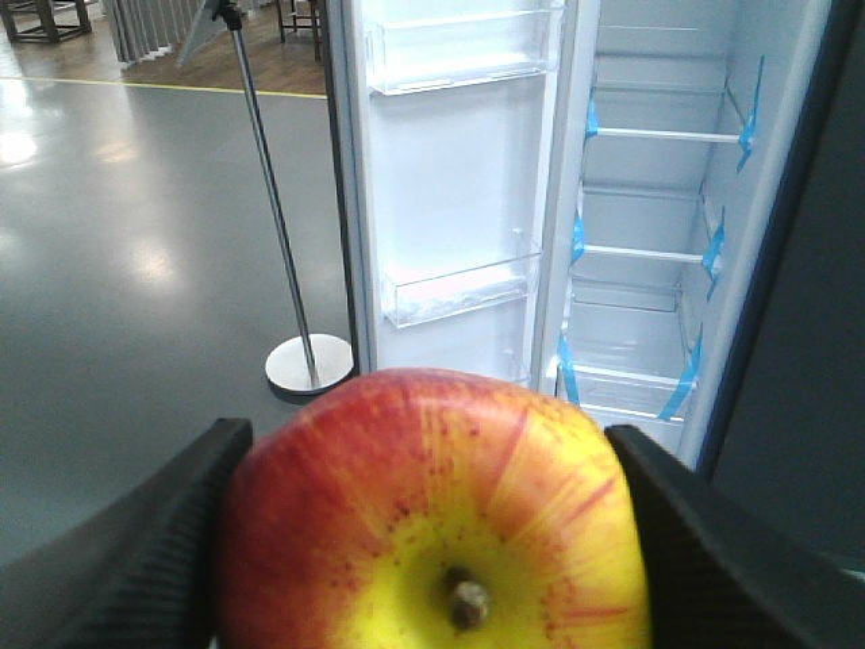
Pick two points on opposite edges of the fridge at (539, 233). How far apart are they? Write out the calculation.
Real size ≈ 73.8 cm
Opposite edges: (343, 233), (776, 233)
Size in the image = 776 - 343 = 433 px
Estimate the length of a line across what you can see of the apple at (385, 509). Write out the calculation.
Real size ≈ 5.8 cm
Opposite edges: (223, 509), (631, 509)
Size in the image = 631 - 223 = 408 px
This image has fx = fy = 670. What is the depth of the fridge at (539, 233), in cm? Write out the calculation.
Distance = focal length * real size / size in the image = 670 * 73.8 / 433 = 114.2 cm
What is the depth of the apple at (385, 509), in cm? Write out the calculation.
Distance = focal length * real size / size in the image = 670 * 5.8 / 408 = 9.5 cm
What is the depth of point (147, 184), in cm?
336.2
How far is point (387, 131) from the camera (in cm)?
97.9
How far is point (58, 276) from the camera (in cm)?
262.8
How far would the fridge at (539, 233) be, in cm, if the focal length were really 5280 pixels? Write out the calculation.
Distance = focal length * real size / size in the image = 5280 * 73.8 / 433 = 899.9 cm
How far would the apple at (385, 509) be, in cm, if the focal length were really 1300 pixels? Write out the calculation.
Distance = focal length * real size / size in the image = 1300 * 5.8 / 408 = 18.5 cm
